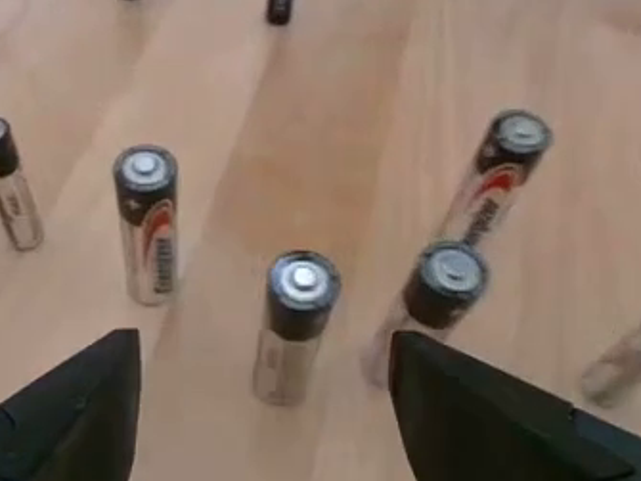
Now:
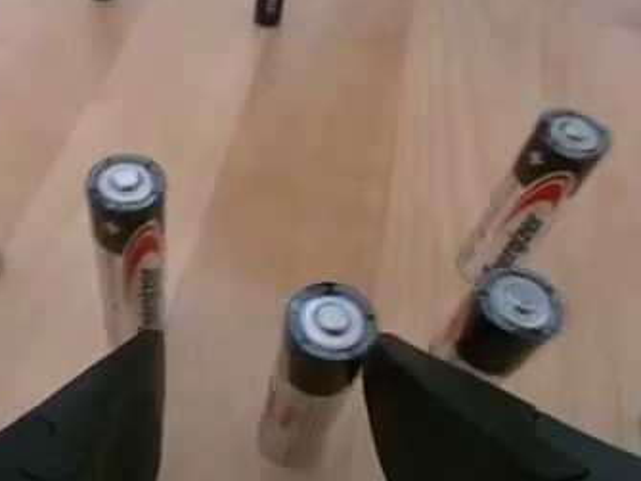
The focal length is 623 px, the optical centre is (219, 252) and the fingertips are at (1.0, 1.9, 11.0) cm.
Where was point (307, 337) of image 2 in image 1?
[283, 292]
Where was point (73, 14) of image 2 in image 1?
[104, 12]
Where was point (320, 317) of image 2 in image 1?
[294, 276]
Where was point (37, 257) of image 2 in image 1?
[72, 227]
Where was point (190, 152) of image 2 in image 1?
[204, 139]
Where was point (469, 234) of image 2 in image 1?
[445, 214]
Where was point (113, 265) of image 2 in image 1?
[134, 235]
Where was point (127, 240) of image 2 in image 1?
[145, 215]
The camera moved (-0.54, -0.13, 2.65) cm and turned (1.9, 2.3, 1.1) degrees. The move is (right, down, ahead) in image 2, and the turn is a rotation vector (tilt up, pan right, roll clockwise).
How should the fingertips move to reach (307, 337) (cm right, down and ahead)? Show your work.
Match in image 1: (283, 292)
Lens distortion: small
Corrected for the turn = (283, 292) rotated by (-1.9, -2.3, -1.1) degrees = (259, 312)
Disparity in x = 259 − 307 = -48 px
Pixels from centre = 259 − 219 = 40 px
Depth = (focal length × move right − pixels from centre × move ahead) ÷ disparity = (623 × (-0.54) − 40 × 2.65) ÷ (-48) = (-336.42 − 106) ÷ (-48) = -442.42 ÷ (-48) = 9.2 cm
Right of the camera = (x − centre x) × depth ÷ focal length = (307 − 219) × 9.2 ÷ 623 = 1.3 cm
Down from the camera = (y − centre y) × depth ÷ focal length = (337 − 252) × 9.2 ÷ 623 = 1.3 cm
From the fingertips = (right, down, depth) − fingertips = (1.3, 1.3, 9.2) − (1.0, 1.9, 11.0) = (0.3, -0.6, -1.8) cm
If I closed now, would that point be between the fingertips? maybe
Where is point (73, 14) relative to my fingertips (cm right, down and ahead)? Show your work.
Match in image 1: (104, 12)
Lens distortion: small
Corrected for the turn = (104, 12) rotated by (-1.9, -2.3, -1.1) degrees = (75, 36)
Disparity in y = 36 − 14 = 22 px
Pixels from centre = 36 − 252 = -216 px
Depth = (focal length × move down − pixels from centre × move ahead) ÷ disparity = (623 × (-0.13) − (-216) × 2.65) ÷ 22 = (-80.99 − (-572.4)) ÷ 22 = 491.41 ÷ 22 = 22.3 cm
Right of the camera = (x − centre x) × depth ÷ focal length = (73 − 219) × 22.3 ÷ 623 = -5.2 cm
Down from the camera = (y − centre y) × depth ÷ focal length = (14 − 252) × 22.3 ÷ 623 = -8.5 cm
From the fingertips = (right, down, depth) − fingertips = (-5.2, -8.5, 22.3) − (1.0, 1.9, 11.0) = (-6.2, -10.4, 11.3) cm
If I closed now, would that point be between the fingertips? no
